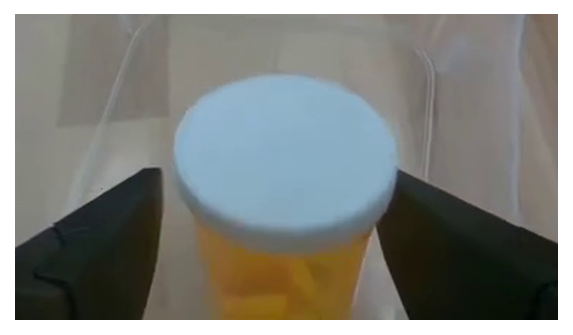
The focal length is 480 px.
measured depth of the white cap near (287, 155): 92 mm
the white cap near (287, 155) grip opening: 41 mm
